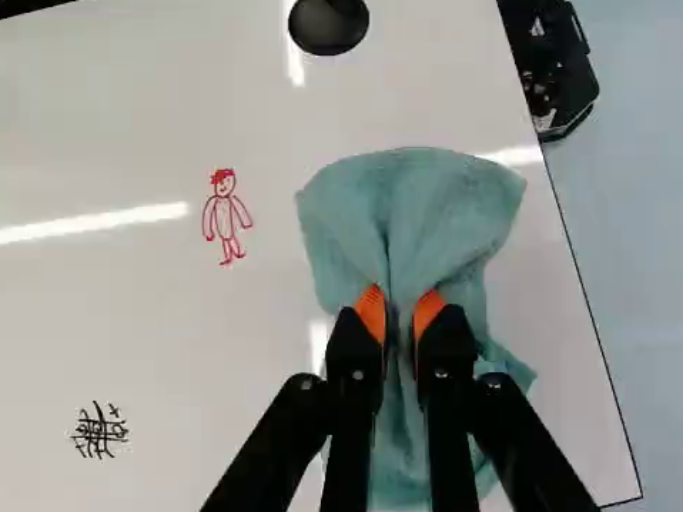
Give me the depth of the black scribbled grid seen at (101, 429).
Answer: It's 33.3 cm away.
Give me the depth of the green towel seen at (414, 203).
Answer: Around 17.5 cm.
what is distance of the surface at (44, 99) to the camera
Answer: 40.6 cm from the camera.
What distance is there between the black scribbled grid seen at (101, 429) and the green towel seen at (414, 203)?
Answer: Roughly 33.8 cm in a straight line.
When you look at this photo, can you tell me which of the two, the surface at (228, 167) or the surface at (576, 304), is positioned farther away from the camera that took it?
Answer: The surface at (228, 167), it's more distant.
What is the Euclidean distance between the surface at (576, 304) and the surface at (481, 37)?
Answer: Somewhere around 29.1 cm.
what is distance of the surface at (481, 37) to the camera
Answer: The surface at (481, 37) sits about 33.1 cm away.
Checking: how far is the surface at (558, 149) from my camera right now?
Answer: About 102.7 cm.
